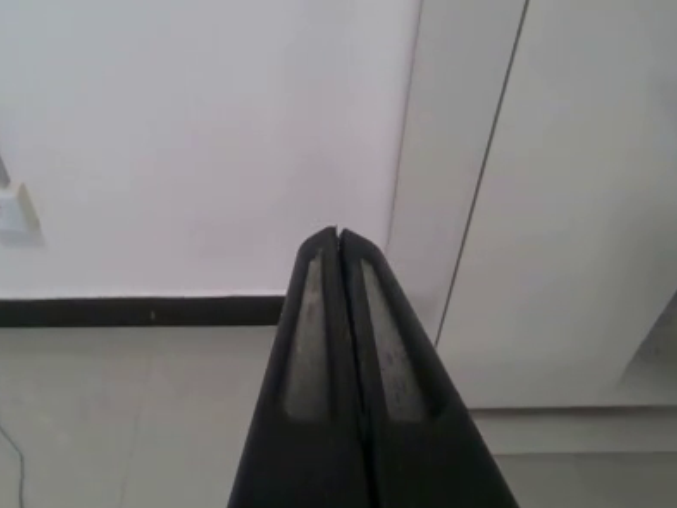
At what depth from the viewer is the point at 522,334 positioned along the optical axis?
2.372 feet

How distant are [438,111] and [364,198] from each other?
0.284 metres

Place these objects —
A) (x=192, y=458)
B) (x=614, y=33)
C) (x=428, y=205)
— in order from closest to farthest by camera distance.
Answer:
(x=614, y=33)
(x=428, y=205)
(x=192, y=458)

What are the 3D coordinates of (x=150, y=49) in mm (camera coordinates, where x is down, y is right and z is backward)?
(-270, -249, -726)

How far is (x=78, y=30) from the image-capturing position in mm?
699

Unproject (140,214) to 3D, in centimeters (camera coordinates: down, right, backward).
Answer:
(-6.4, -32.4, -88.8)

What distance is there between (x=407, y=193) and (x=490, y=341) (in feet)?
0.754

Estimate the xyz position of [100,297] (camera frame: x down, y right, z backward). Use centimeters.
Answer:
(7.9, -43.7, -99.0)

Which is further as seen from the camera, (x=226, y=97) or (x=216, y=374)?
(x=216, y=374)

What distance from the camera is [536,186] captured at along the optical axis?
1.849 ft

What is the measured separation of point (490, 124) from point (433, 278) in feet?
0.680

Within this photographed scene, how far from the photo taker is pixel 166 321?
40.85 inches

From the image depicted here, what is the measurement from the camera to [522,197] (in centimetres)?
57.1

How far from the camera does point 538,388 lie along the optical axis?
0.812 meters

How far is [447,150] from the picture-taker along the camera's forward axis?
62.0 centimetres

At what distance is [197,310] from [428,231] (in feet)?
1.704

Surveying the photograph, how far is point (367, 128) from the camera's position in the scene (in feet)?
2.737

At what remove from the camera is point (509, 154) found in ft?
1.754

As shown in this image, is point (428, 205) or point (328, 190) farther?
point (328, 190)

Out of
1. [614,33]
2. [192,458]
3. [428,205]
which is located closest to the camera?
[614,33]

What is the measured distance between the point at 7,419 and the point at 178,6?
71.7 centimetres

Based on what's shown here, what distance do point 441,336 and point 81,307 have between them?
66.6cm

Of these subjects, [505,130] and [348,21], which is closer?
[505,130]
